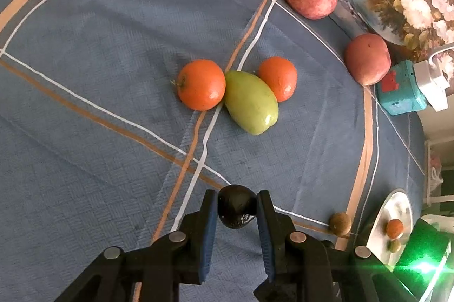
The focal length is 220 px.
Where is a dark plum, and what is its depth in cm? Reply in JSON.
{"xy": [235, 206], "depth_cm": 12.1}
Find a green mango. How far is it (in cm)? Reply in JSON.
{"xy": [251, 101], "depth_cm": 15.2}
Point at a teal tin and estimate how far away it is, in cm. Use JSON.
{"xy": [400, 88], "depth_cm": 28.2}
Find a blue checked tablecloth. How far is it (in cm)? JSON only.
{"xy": [54, 102], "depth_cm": 11.1}
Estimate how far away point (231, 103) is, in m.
0.156
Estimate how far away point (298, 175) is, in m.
0.198
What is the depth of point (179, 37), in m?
0.162
